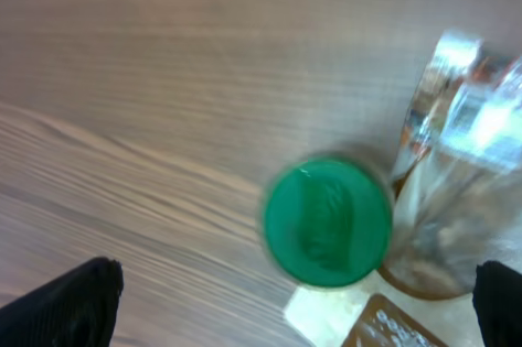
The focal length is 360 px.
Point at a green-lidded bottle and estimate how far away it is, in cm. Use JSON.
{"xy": [328, 203], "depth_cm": 16.9}
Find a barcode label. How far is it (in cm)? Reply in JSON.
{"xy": [490, 131], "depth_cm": 20.5}
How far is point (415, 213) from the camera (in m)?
0.23
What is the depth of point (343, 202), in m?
0.17
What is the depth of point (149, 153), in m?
0.29
